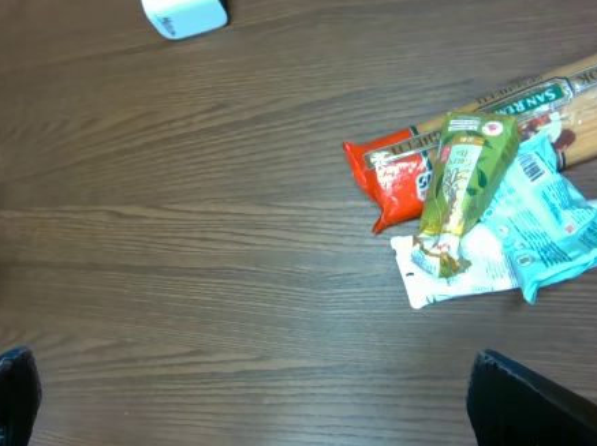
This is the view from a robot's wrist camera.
> How far ahead of the fingertips, in the direction they point, is the barcode seen at (530, 162)? Roughly is fine.
11 in
> The green packet seen at (478, 145) is on the left or the right of the end effector?
right
> Test item: indicate whether the teal packet seen at (558, 235) is located left or right of the gripper.
right
> Along the approach axis only, how far from the fingertips to the green packet seen at (478, 145)? Roughly is fine.
10 in
> How far must the jaws travel forward to reach the level of the teal packet seen at (558, 235)? Roughly is fine.
9 in
> How far left or right of the fingertips is the barcode seen at (530, 162)? Roughly is fine.
right 9 in
